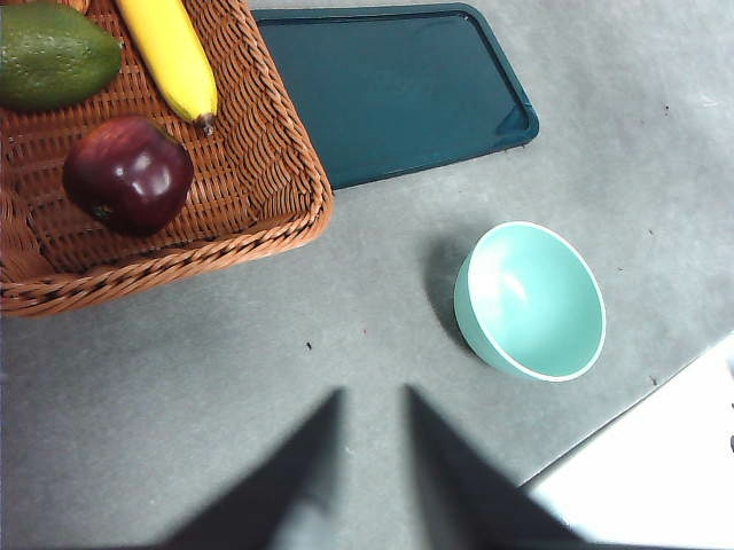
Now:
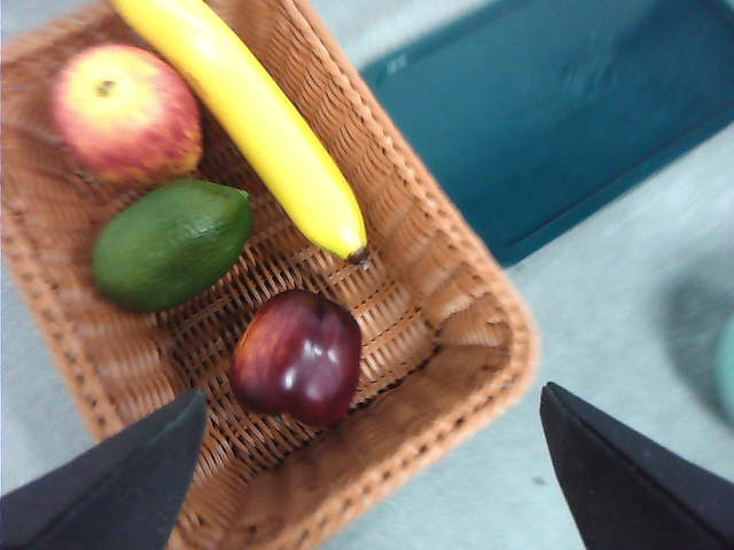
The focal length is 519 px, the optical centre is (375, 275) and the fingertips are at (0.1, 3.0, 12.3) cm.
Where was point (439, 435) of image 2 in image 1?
[237, 247]
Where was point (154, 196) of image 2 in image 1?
[42, 4]
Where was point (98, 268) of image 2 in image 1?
out of view
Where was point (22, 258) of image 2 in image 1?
out of view
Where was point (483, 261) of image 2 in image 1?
[307, 145]
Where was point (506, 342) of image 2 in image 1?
[310, 205]
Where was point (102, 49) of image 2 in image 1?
out of view
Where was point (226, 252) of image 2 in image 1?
[91, 76]
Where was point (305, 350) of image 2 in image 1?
[144, 151]
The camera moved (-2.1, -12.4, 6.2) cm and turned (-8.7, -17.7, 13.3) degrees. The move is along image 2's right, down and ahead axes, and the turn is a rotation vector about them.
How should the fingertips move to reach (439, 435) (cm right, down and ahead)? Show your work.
Same point in image 1: (237, 247)
Lens distortion: small
With the camera's turn undone = (237, 247) rotated by (8.7, 17.7, -13.3) degrees = (387, 183)
Disparity in y = 183 − 435 = -252 px
Pixels from centre = 183 − 275 = -92 px
Depth = (focal length × move down − pixels from centre × move ahead) / disparity = (519 × (-12.4) − (-92) × 6.2) / (-252) = (-6435.6 − (-570.4)) / (-252) = -5865.2 / (-252) = 23.3 cm
Right of the camera = (x − centre x) × depth / focal length = (439 − 375) × 23.3 / 519 = 2.9 cm
Down from the camera = (y − centre y) × depth / focal length = (435 − 275) × 23.3 / 519 = 7.2 cm
From the fingertips = (right, down, depth) − fingertips = (2.9, 7.2, 23.3) − (0.1, 3.0, 12.3) = (2.8, 4.2, 11.0) cm
If I closed now, would that point be between the fingertips? no
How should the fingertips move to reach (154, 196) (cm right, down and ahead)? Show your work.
Same point in image 1: (42, 4)
Lens distortion: small
With the camera's turn undone = (42, 4) rotated by (8.7, 17.7, -13.3) degrees = (164, 10)
Disparity in y = 10 − 196 = -186 px
Pixels from centre = 10 − 275 = -265 px
Depth = (focal length × move down − pixels from centre × move ahead) / disparity = (519 × (-12.4) − (-265) × 6.2) / (-186) = (-6435.6 − (-1643)) / (-186) = -4792.6 / (-186) = 25.8 cm
Right of the camera = (x − centre x) × depth / focal length = (154 − 375) × 25.8 / 519 = -11.0 cm
Down from the camera = (y − centre y) × depth / focal length = (196 − 275) × 25.8 / 519 = -3.9 cm
From the fingertips = (right, down, depth) − fingertips = (-11.0, -3.9, 25.8) − (0.1, 3.0, 12.3) = (-11.1, -6.9, 13.5) cm
If I closed now, would that point be between the fingertips? no
